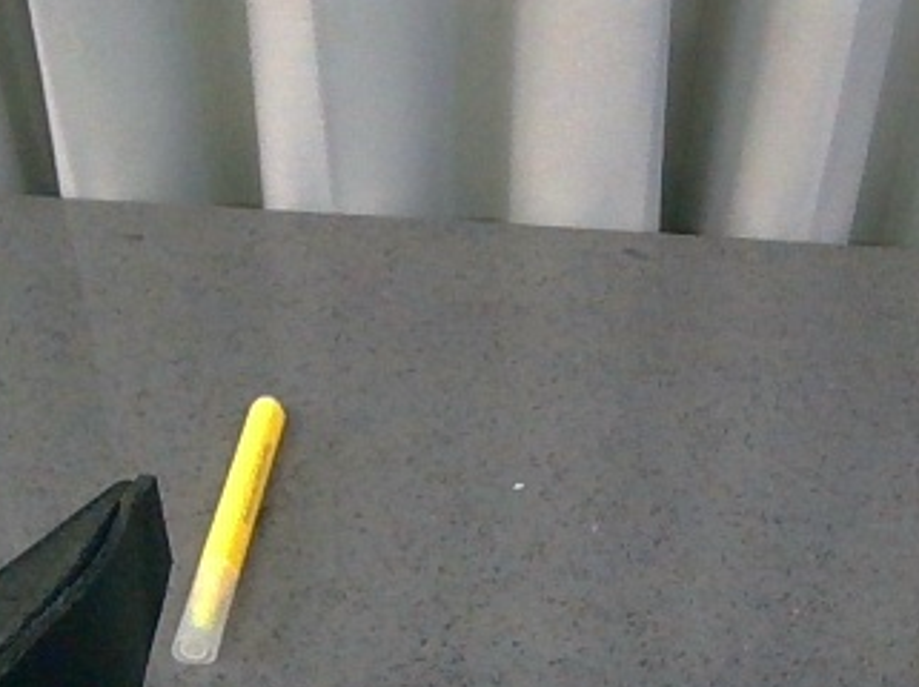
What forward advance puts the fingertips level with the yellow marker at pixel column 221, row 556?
Still 24 centimetres.
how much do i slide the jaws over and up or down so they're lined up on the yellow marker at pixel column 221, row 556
That's 12 centimetres to the left and 23 centimetres down.
